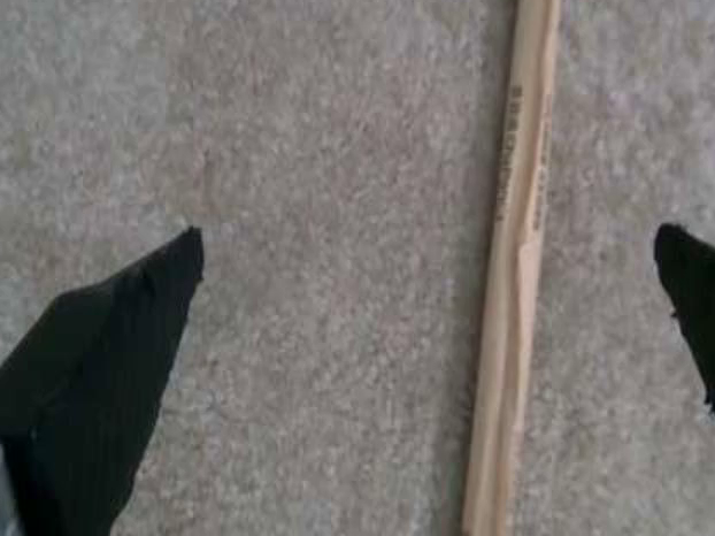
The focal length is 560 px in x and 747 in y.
Along the viewing direction, how far away is the stick at (516, 275)? In millimetres, please.
167 mm
I'd like the distance from the camera to pixel (568, 228). In millimetres, please.
185 mm
How far do you reckon the stick at (516, 275) is from pixel (484, 20)? In millimetres, please.
70 mm
